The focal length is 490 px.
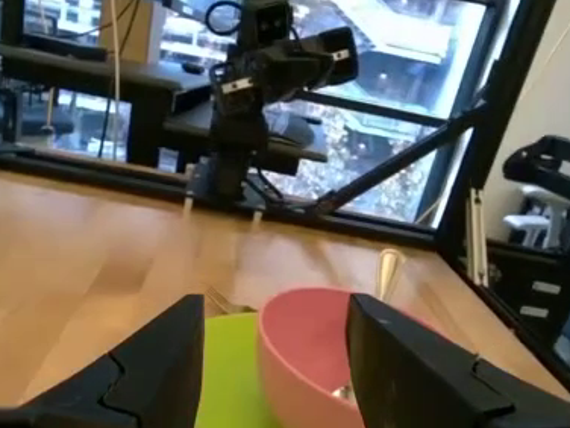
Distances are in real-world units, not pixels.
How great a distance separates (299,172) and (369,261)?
1.371ft

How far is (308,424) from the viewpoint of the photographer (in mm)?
281

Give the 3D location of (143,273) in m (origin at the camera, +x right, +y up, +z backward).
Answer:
(-0.150, -0.063, -0.503)

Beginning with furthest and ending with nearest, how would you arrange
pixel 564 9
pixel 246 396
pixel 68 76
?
1. pixel 564 9
2. pixel 68 76
3. pixel 246 396

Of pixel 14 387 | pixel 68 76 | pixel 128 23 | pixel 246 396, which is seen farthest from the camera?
pixel 128 23

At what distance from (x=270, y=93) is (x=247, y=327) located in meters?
0.28

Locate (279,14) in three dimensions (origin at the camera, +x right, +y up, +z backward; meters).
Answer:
(-0.008, 0.240, -0.603)

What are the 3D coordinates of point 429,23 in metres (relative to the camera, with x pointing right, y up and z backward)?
(0.947, 1.260, -3.410)

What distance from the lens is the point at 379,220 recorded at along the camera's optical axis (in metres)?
0.84

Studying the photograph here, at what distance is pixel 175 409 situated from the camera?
74 millimetres

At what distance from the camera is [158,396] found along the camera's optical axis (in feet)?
0.21

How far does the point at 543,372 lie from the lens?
509 millimetres

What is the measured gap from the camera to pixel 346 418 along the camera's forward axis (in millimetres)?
264

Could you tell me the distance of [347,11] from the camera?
3.32m

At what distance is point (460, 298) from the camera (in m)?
0.65

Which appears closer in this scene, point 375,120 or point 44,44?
point 44,44

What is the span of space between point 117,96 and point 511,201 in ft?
8.20

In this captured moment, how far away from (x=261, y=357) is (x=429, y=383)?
0.783 ft

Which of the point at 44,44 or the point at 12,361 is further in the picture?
the point at 44,44

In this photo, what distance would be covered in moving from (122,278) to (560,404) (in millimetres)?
467

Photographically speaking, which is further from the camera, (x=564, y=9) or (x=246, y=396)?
(x=564, y=9)

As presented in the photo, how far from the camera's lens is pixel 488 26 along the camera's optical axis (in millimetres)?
3470

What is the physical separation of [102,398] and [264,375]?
256 millimetres
